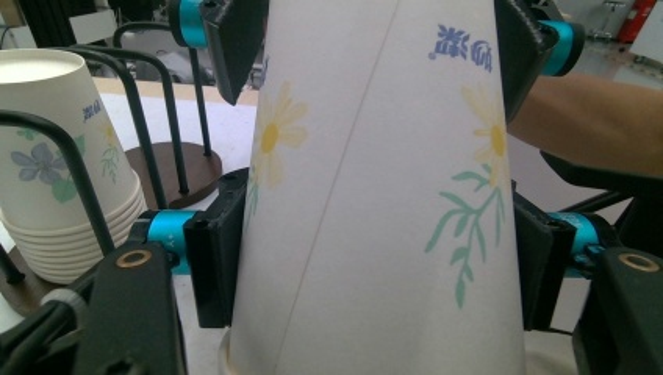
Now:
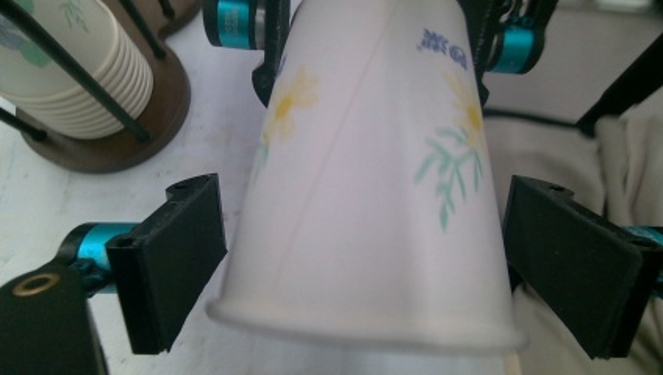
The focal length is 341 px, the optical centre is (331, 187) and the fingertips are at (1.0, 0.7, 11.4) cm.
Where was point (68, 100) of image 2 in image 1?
[68, 237]
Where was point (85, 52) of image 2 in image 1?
[106, 197]
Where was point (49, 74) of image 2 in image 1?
[65, 211]
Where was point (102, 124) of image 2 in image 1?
[87, 267]
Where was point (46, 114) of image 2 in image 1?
[37, 250]
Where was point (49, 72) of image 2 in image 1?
[66, 209]
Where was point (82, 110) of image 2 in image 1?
[76, 249]
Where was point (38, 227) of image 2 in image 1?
out of view
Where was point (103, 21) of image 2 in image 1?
[132, 179]
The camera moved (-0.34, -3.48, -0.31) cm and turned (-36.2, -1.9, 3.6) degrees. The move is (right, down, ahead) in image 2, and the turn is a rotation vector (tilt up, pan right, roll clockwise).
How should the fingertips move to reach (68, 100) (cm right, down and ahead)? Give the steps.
Same point in image 1: (68, 237)
Lens distortion: small
With the camera's turn undone = (68, 237) rotated by (36.2, 1.9, -3.6) degrees = (57, 28)
Parallax in y = 28 - 100 = -72 px
Pixels from centre = 28 - 187 = -159 px
Depth = (focal length × move down - pixels from centre × move ahead) / parallax = (341 × (-3.48) - (-159) × (-0.31)) / (-72) = (-1186.68 - 49.29) / (-72) = -1235.97 / (-72) = 17.2 cm
Right of the camera ≈ -13.5 cm
Down from the camera ≈ -4.4 cm
Offset = (right, down, depth) - fingertips = (-13.5, -4.4, 17.2) - (1.0, 0.7, 11.4) = (-14.5, -5.1, 5.8) cm
Between the fingers? no
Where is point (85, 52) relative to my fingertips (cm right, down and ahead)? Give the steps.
Same point in image 1: (106, 197)
Lens distortion: small
With the camera's turn undone = (106, 197) rotated by (36.2, 1.9, -3.6) degrees = (75, -26)
Parallax in y = -26 - 52 = -78 px
Pixels from centre = -26 - 187 = -213 px
Depth = (focal length × move down - pixels from centre × move ahead) / parallax = (341 × (-3.48) - (-213) × (-0.31)) / (-78) = (-1186.68 - 66.03) / (-78) = -1252.71 / (-78) = 16.1 cm
Right of the camera ≈ -11.8 cm
Down from the camera ≈ -6.5 cm
Offset = (right, down, depth) - fingertips = (-11.8, -6.5, 16.1) - (1.0, 0.7, 11.4) = (-12.8, -7.2, 4.7) cm
Between the fingers? no
